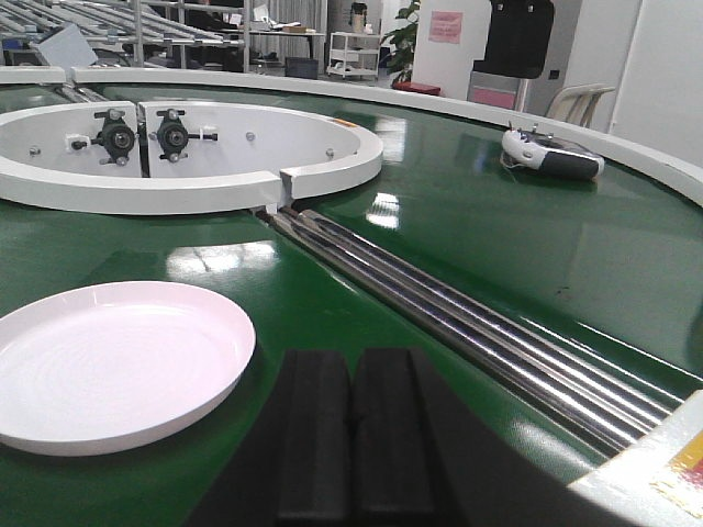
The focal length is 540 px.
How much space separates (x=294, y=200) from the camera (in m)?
0.72

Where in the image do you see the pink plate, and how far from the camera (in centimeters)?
(111, 363), 37.7 centimeters

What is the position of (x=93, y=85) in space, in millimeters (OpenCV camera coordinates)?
(-684, -429, 1455)

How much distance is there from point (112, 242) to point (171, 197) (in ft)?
0.29

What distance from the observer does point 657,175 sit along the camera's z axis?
3.182ft

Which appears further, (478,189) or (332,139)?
(332,139)

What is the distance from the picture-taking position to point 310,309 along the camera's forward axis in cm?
47.3

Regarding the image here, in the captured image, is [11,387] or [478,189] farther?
[478,189]

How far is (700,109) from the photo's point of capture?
9.072ft

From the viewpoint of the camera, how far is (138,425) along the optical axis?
1.070ft

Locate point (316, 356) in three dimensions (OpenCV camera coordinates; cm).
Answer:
(-0.7, 2.3, 11.1)

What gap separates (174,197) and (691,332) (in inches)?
21.35

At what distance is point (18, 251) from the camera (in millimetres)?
528

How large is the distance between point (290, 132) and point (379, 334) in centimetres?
76.1

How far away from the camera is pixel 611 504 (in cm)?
28.4

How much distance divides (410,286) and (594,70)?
3.04 meters

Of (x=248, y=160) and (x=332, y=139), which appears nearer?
(x=332, y=139)

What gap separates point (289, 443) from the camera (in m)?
0.09
